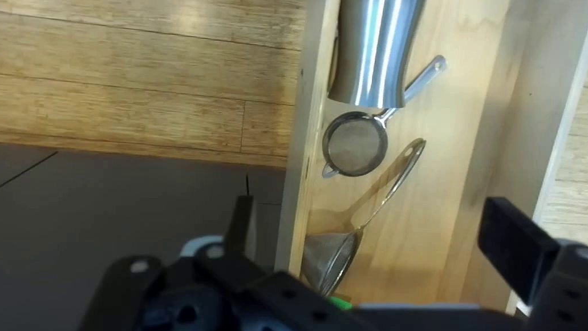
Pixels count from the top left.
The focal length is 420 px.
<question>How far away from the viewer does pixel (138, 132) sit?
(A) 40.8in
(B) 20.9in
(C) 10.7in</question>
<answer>A</answer>
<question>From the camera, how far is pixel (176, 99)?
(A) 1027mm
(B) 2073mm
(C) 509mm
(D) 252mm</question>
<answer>A</answer>
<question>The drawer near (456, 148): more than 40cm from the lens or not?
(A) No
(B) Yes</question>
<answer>B</answer>
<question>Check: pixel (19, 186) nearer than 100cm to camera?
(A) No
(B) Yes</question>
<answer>B</answer>
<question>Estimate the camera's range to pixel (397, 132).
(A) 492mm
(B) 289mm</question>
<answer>A</answer>
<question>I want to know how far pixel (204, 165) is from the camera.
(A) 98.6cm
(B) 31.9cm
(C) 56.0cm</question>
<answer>A</answer>
